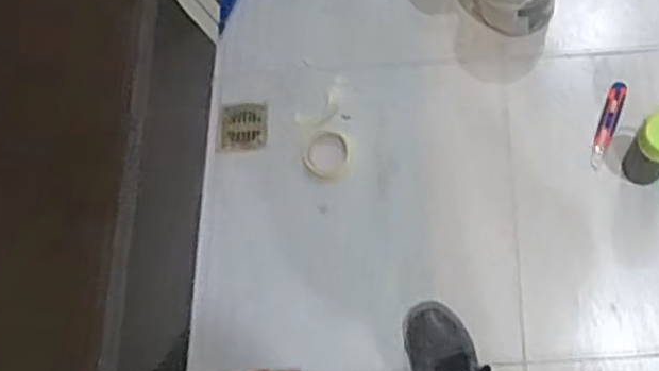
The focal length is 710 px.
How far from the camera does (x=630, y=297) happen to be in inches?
51.43

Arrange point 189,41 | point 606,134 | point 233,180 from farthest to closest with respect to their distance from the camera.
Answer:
point 233,180 → point 606,134 → point 189,41

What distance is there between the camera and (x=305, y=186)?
58.79 inches

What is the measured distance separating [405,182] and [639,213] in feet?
1.545

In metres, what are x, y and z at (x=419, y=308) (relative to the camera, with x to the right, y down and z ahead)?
(0.171, 0.223, 1.340)

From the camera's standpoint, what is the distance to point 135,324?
707mm

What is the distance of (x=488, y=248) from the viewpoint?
138.2 cm

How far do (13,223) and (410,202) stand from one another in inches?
33.30

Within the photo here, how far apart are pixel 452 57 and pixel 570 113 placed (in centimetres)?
27.8

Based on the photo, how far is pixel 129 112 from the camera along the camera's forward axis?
697 millimetres

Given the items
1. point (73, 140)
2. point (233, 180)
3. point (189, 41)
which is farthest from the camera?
point (233, 180)

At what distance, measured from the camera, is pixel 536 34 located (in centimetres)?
143.0

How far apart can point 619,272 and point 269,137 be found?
76.4cm

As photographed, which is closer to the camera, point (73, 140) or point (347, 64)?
point (73, 140)

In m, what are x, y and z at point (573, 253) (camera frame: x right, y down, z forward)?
(0.476, 0.135, 1.350)

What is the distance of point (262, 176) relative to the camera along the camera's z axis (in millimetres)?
1513

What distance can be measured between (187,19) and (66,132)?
0.192 metres

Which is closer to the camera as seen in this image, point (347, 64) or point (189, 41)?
point (189, 41)

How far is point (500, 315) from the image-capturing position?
53.34 inches

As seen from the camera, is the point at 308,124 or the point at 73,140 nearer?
the point at 73,140

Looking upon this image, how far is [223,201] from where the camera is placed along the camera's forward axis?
1499 mm

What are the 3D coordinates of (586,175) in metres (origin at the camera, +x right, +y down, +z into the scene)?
(0.513, -0.015, 1.364)

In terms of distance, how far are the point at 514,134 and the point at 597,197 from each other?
209mm
